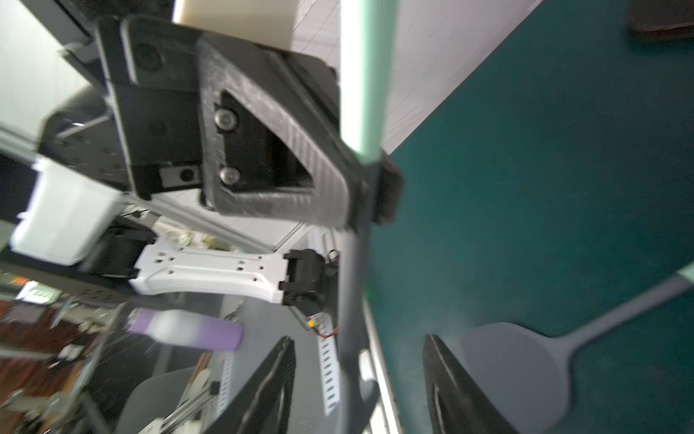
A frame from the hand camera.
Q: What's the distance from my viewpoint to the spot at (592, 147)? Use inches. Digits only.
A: 12.5
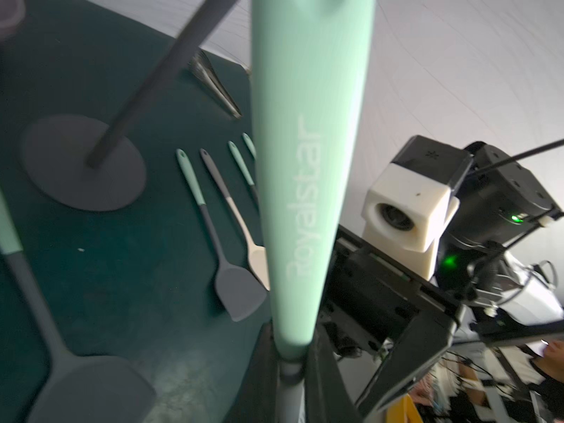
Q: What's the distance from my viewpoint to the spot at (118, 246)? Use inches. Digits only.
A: 13.2
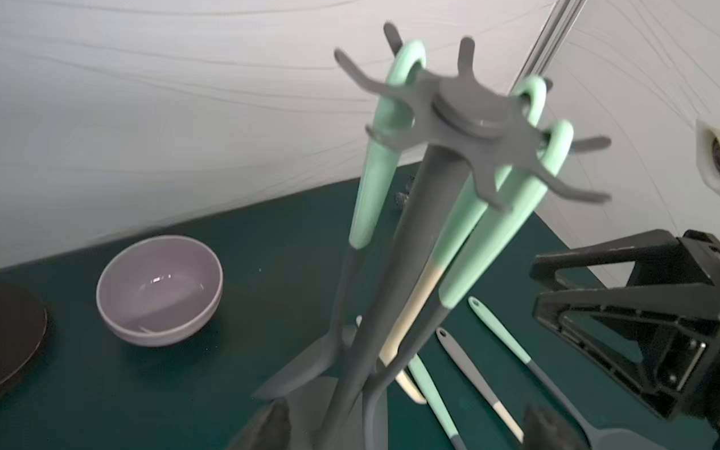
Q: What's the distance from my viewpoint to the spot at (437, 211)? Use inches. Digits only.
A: 5.7
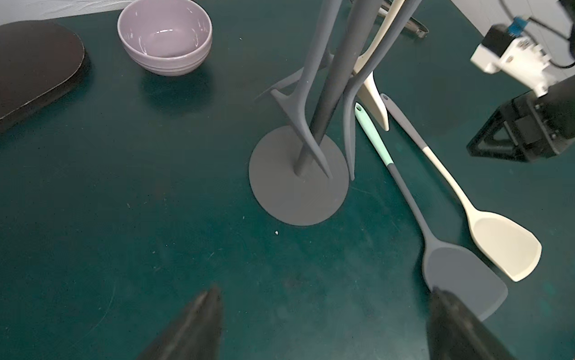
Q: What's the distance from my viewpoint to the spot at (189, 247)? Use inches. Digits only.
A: 14.6
